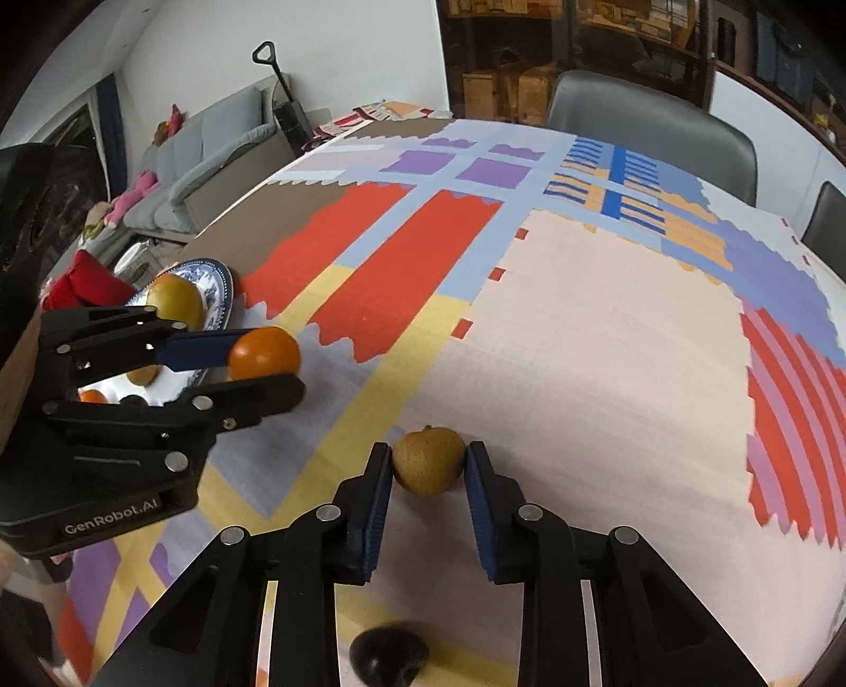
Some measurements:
What's the depth to the orange at pixel [265, 351]? Report lengths in inches. 4.8 inches
The yellow pear at pixel [427, 456] width? Report lengths in inches. 0.9 inches
Find the depth of the plate at pixel [210, 275]. Report lengths in inches. 8.9 inches
